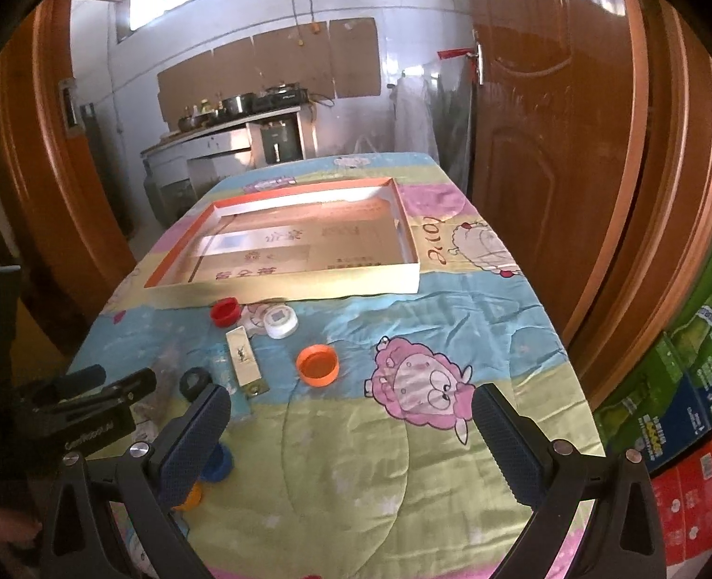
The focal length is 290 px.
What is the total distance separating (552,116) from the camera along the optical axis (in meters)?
0.450

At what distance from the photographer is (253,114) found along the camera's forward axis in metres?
1.424

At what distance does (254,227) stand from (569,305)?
0.623m

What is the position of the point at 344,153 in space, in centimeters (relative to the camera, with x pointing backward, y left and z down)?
(-204.3, 8.4, -104.1)

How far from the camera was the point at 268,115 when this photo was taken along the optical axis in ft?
4.671

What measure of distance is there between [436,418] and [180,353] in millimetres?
226

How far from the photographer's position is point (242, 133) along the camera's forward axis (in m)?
1.500

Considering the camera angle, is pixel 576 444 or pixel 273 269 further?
pixel 273 269

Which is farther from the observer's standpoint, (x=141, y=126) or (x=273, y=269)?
(x=141, y=126)

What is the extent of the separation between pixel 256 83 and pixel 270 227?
2.052 m

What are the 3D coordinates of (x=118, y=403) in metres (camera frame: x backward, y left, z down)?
(-0.109, 0.130, 0.060)

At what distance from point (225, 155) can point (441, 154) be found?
1.470 metres

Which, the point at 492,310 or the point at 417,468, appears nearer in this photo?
the point at 417,468

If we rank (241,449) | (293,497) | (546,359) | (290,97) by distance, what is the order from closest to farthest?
(293,497), (241,449), (546,359), (290,97)

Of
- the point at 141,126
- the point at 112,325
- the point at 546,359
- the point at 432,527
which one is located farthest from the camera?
the point at 141,126

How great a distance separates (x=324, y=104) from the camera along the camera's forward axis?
71.26 inches

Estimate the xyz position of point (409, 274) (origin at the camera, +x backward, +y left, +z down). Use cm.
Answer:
(-25.0, -4.7, -1.3)

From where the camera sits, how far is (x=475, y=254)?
12.05 inches

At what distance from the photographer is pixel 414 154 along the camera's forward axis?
653 millimetres

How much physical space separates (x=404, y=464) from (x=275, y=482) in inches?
3.16

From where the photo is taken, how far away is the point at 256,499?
13.5 cm

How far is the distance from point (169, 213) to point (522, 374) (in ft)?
7.882

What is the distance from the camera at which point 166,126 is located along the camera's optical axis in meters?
1.786
